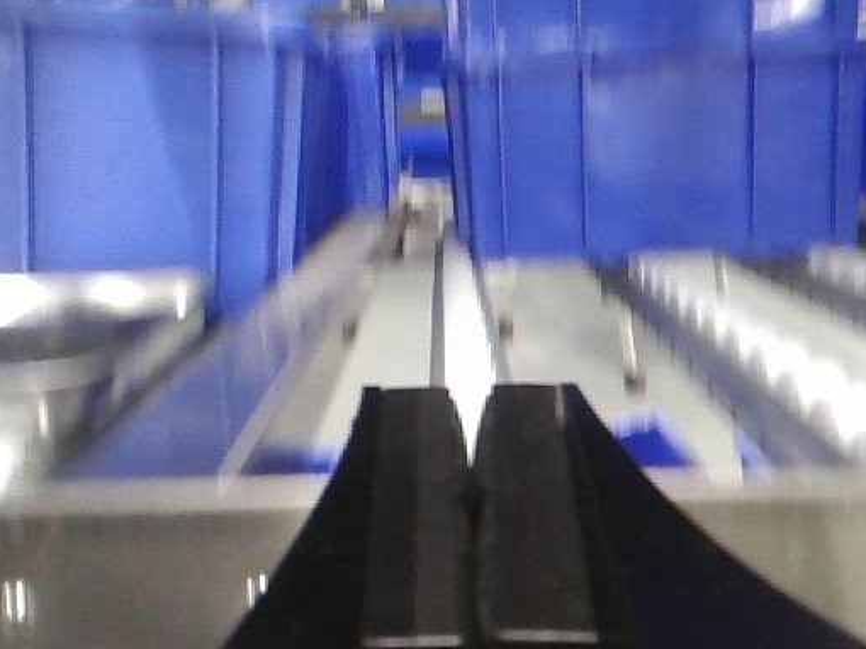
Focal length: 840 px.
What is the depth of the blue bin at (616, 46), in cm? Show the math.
True size ≈ 31.9 cm
Endpoints: (447, 46), (860, 46)
Apparent size = 860 − 447 = 413 px
Depth = focal length × true size / apparent size = 840 × 31.9 / 413 = 64.9 cm
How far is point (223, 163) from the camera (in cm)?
48.1
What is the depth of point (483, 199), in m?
0.67
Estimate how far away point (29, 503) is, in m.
0.21
